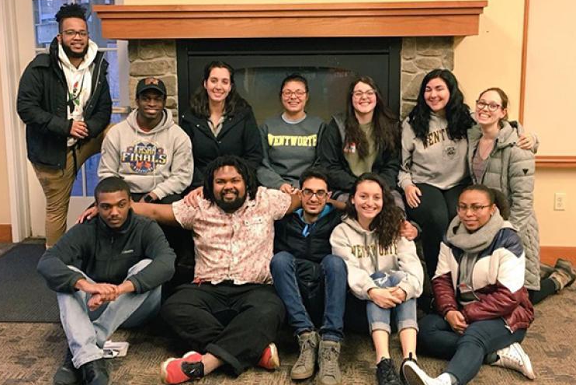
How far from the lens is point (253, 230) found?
110 inches

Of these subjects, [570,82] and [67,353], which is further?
[570,82]

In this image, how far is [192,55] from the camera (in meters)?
3.60

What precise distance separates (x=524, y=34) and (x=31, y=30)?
2926 millimetres

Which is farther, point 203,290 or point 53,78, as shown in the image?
point 53,78

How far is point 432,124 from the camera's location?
3.27 metres

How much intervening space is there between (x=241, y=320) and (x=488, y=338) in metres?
0.94

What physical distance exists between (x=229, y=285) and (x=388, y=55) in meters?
1.58

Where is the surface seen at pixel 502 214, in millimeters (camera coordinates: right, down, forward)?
(890, 90, 2768)

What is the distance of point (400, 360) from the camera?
267 centimetres

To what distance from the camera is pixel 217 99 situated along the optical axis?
3.28 meters

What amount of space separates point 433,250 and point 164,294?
4.19 feet

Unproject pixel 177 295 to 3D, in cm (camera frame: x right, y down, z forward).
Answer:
(-45, 42, 270)

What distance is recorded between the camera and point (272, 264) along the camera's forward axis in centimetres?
269

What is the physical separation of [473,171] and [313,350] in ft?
3.95

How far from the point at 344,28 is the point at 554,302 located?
173 centimetres

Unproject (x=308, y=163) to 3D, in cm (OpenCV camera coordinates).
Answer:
(10, -14, 333)

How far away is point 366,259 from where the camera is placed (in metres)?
2.75

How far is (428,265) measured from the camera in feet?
10.5

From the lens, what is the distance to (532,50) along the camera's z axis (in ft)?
11.9

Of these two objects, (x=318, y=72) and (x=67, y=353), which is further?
(x=318, y=72)
